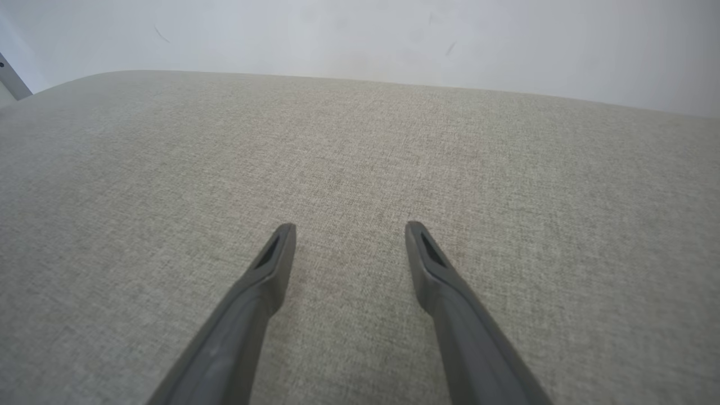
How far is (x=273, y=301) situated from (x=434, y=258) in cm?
5.4

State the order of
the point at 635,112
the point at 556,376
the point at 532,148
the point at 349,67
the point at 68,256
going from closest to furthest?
the point at 556,376, the point at 68,256, the point at 532,148, the point at 635,112, the point at 349,67

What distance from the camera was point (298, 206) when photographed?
0.431 feet

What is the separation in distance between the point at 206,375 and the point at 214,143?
0.533ft

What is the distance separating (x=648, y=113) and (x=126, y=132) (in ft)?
1.287

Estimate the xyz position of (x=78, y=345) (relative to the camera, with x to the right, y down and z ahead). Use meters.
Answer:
(-0.101, 0.043, 0.092)

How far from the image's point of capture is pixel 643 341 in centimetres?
7.9

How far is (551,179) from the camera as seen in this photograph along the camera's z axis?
13.4cm

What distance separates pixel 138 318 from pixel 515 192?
16.6cm

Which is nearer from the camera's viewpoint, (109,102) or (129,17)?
(109,102)

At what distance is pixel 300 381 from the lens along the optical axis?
80mm

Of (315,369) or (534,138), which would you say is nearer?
(315,369)

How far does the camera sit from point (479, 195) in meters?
0.129

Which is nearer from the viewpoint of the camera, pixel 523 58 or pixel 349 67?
pixel 523 58

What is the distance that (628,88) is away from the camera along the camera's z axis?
1.071 ft

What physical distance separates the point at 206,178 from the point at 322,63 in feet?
1.291

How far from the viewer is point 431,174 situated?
0.143 m

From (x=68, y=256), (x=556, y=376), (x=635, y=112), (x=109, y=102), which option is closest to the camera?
(x=556, y=376)

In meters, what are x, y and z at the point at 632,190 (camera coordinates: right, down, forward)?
(0.131, -0.016, 0.126)

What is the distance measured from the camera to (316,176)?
0.481ft

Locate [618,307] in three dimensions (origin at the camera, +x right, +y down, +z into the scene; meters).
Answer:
(0.086, 0.028, 0.087)

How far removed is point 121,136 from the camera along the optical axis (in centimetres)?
19.6
